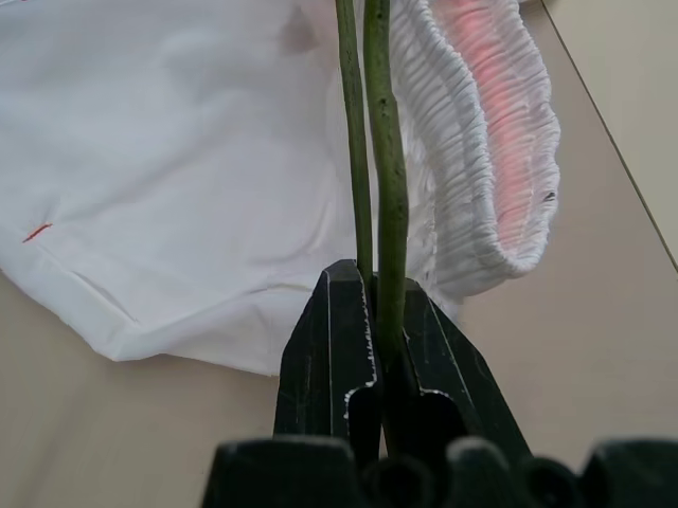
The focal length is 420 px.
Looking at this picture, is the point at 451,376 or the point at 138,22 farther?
the point at 138,22

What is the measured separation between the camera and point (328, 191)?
201mm

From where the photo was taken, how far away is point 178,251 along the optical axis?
0.593ft

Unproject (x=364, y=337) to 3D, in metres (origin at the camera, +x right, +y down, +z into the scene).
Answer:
(0.005, 0.013, 0.065)

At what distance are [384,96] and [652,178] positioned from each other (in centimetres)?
26.1

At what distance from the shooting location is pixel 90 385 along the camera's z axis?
162 millimetres

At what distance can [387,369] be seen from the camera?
6.8 cm

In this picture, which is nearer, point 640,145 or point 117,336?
point 117,336

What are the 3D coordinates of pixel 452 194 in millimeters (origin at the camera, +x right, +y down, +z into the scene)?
(28, -14, 98)

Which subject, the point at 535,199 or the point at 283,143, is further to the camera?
the point at 283,143

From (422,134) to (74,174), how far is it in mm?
158

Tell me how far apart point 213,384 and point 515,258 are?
0.131 m

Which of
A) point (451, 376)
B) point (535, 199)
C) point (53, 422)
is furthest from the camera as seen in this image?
point (53, 422)

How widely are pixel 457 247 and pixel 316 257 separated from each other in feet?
0.333

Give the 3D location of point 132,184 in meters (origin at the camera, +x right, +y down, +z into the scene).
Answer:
(-0.090, -0.031, 0.187)

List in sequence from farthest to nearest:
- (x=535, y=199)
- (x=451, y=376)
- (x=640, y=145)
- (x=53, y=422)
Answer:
(x=640, y=145), (x=53, y=422), (x=535, y=199), (x=451, y=376)

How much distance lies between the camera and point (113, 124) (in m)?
0.194

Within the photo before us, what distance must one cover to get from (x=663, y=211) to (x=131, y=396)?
11.56 inches

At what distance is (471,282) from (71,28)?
8.98 inches

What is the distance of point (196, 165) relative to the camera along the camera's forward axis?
0.639ft

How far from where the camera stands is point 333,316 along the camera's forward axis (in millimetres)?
69

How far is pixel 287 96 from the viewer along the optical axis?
0.212m

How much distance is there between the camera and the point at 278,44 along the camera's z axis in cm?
22.1
